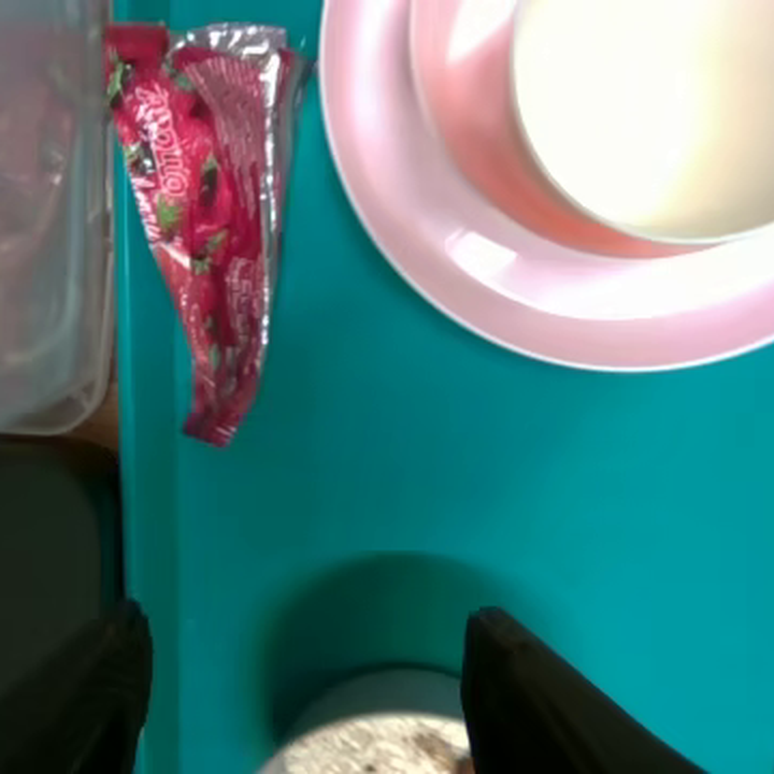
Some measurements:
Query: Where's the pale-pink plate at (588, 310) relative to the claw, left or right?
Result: right
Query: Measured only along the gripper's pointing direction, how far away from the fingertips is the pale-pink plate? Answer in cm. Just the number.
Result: 13.6
